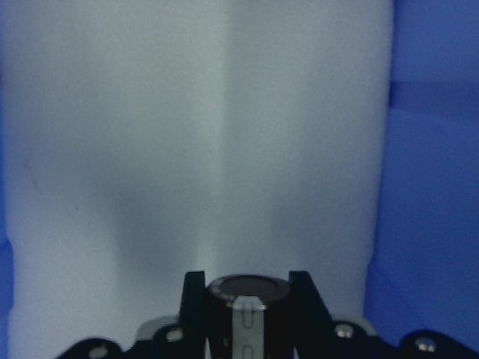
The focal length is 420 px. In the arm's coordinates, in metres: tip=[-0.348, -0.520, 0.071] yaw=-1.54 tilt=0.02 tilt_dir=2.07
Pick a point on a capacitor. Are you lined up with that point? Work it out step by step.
Capacitor: at (248, 312)
Spot straight below the gripper: (247, 296)
Gap right in the picture ≈ -0.002 m
Gap up in the picture ≈ 0.012 m (measured in the arm's xy plane; from this camera angle, the point appears below the landing spot)
Picture right, in the arm's axes = (cos(yaw), sin(yaw)) = (cos(-1.54), sin(-1.54)) = (0.031, -1.000)
Picture up, in the arm's axes = (-sin(yaw), cos(yaw)) = (1.000, 0.031)
Move = gap right · picture right + gap up · picture up = -0.002 · (0.031, -1.000) + 0.012 · (1.000, 0.031) = (0.012, 0.002) m
Goal = tip + move = (-0.348, -0.520) + (0.012, 0.002) = (-0.336, -0.518) m
Distance to move = √(0.012² + 0.002²) = 0.012 m
Lined up (within 0.02 m)? 0.012 < 0.02, so yes
